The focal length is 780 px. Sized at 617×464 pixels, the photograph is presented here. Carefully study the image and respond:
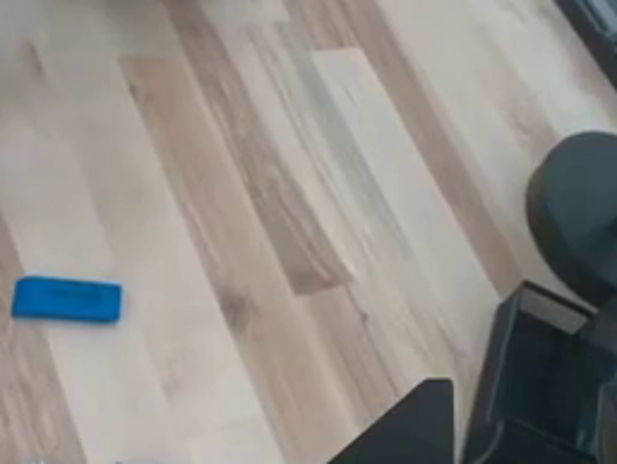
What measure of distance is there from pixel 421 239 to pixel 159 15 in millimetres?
232

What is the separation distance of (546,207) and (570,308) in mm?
81

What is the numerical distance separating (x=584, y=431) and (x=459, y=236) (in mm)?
159

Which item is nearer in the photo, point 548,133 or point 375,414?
point 375,414

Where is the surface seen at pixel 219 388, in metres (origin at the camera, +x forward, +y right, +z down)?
(0.419, -0.045, 0.082)

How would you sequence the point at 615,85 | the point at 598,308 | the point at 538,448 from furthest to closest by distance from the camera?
1. the point at 615,85
2. the point at 598,308
3. the point at 538,448

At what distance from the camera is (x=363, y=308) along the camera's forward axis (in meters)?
0.468

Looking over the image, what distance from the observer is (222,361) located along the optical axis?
42.8cm

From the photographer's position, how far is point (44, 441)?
15.14 inches

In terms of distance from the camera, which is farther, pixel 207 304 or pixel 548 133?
pixel 548 133

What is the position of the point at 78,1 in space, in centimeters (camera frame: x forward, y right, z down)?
(54.7, -14.5, -14.8)

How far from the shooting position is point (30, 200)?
0.455 meters

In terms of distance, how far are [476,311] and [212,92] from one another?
0.731 feet

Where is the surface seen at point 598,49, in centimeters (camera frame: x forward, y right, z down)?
(66.9, 25.8, -16.4)

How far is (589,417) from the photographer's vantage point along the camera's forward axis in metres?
0.423

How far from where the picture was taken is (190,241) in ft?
1.524

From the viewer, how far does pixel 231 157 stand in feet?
1.663

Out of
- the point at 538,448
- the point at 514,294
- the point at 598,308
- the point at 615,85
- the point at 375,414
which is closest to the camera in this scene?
the point at 538,448

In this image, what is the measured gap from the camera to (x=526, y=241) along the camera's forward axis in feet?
1.743

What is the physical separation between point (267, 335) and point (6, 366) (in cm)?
12.8

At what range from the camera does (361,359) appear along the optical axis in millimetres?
448

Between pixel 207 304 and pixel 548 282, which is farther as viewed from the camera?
pixel 548 282

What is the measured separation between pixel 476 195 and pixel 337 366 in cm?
17.7
